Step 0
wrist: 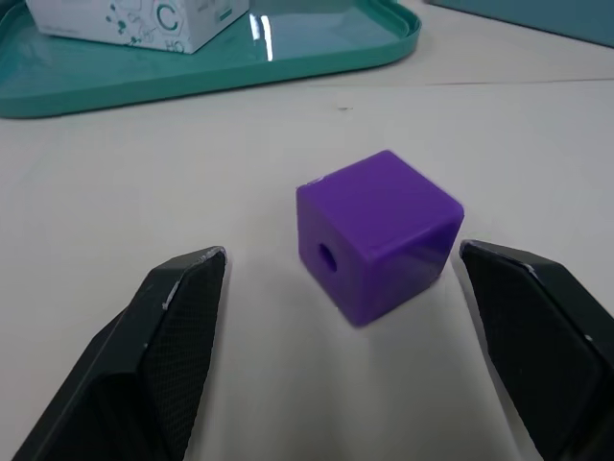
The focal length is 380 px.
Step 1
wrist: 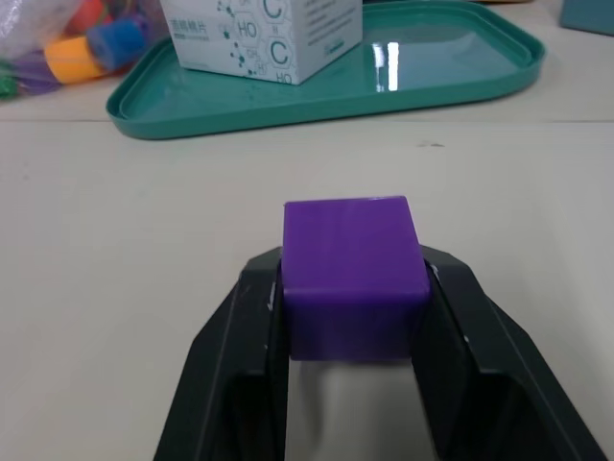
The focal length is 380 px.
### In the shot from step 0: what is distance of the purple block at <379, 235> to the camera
From where the picture was taken, the purple block at <379, 235> is about 8.3 cm away.

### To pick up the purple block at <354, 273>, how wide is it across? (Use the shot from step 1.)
The breadth of the purple block at <354, 273> is about 2.9 cm.

